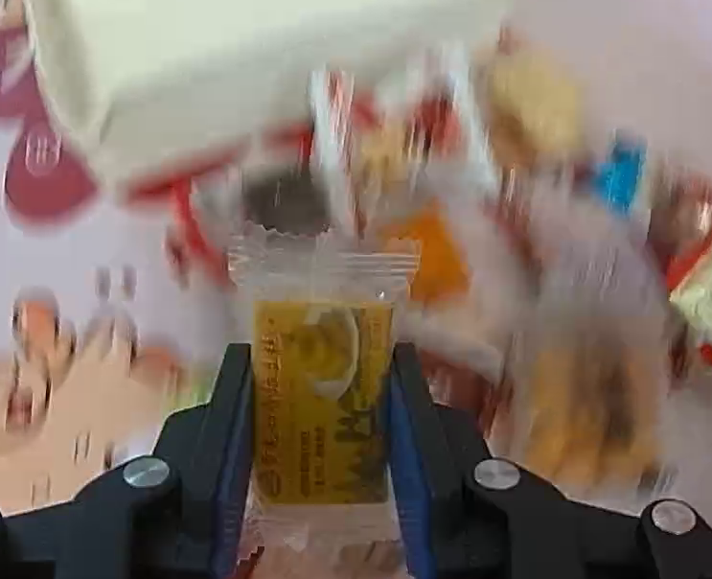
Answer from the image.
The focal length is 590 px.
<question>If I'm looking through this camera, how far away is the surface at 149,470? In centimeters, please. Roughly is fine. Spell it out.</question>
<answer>Eight centimetres</answer>
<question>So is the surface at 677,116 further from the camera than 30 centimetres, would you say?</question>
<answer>Yes</answer>
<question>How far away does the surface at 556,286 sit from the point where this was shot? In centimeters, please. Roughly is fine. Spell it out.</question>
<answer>Twenty-eight centimetres</answer>
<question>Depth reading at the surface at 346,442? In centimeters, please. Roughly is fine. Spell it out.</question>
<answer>Eleven centimetres</answer>
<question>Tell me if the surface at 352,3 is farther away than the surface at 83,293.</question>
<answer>Yes</answer>
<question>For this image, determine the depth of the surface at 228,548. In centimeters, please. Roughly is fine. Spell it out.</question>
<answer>Seven centimetres</answer>
